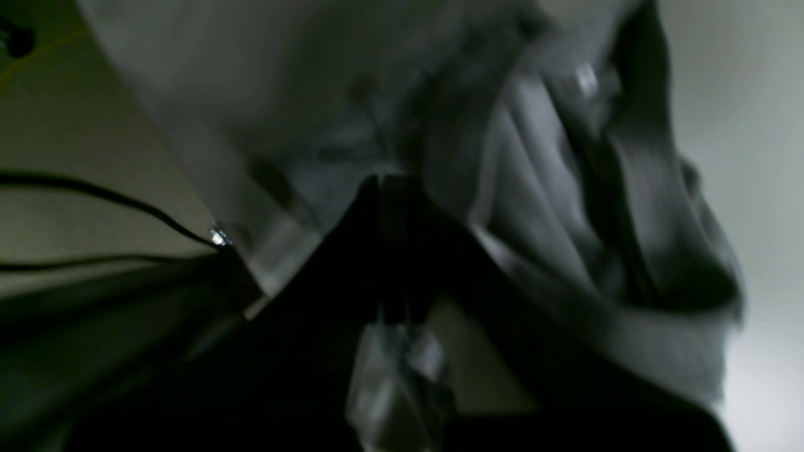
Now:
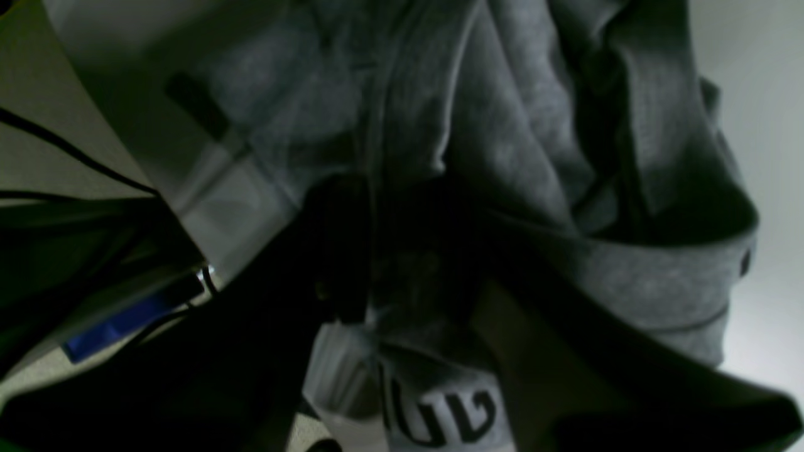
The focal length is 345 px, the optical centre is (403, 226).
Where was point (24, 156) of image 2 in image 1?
[67, 200]
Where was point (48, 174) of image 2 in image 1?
[87, 216]
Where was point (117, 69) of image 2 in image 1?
[215, 160]
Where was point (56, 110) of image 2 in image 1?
[100, 158]
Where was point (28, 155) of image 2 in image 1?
[70, 199]
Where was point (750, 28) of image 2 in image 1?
[734, 111]
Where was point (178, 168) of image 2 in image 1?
[259, 238]
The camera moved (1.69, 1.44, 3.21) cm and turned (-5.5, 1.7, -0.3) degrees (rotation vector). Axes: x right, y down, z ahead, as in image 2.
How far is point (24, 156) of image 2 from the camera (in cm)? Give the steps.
In image 1: (67, 200)
Lens distortion: too large to triangulate
Depth ~ 85.1 cm
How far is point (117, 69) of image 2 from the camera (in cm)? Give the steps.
In image 1: (215, 160)
Lens distortion: small
Without the rotation = (215, 160) rotated by (5.5, -1.7, 0.3) degrees = (197, 122)
Shift in x = 197 - 117 = 80 px
Pixels from centre = 197 - 403 = -206 px
Depth = (focal length * move right - pixels from centre * move ahead) / shift = (345 * 1.69 - (-206) * 3.21) / 80 = (583.05 - (-661.26)) / 80 = 1244.31 / 80 = 15.6 cm
